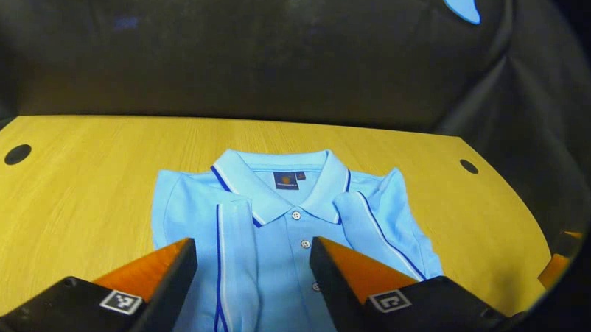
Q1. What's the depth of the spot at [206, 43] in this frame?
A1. That's 24.4 centimeters.

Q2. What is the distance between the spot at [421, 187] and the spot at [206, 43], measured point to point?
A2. I'd say 37.0 centimeters.

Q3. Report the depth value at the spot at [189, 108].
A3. Around 30.8 centimeters.

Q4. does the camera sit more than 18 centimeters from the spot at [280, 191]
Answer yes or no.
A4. yes

